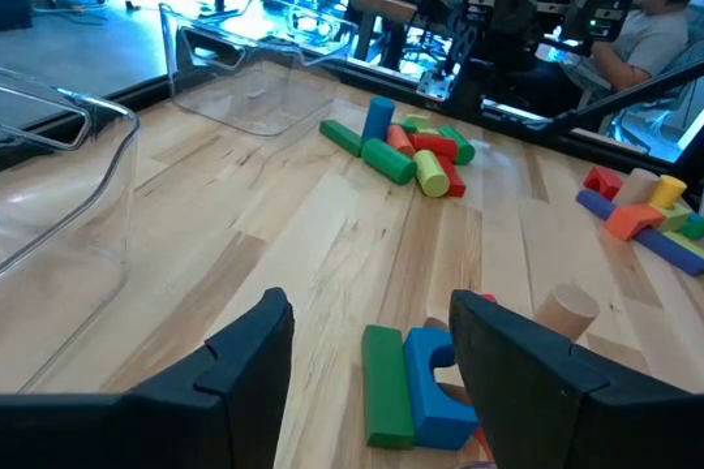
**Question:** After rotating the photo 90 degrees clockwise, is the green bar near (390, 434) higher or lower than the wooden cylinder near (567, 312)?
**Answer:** Higher.

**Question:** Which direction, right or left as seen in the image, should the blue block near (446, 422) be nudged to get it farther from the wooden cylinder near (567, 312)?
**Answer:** Left.

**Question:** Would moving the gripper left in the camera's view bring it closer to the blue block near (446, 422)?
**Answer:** No.

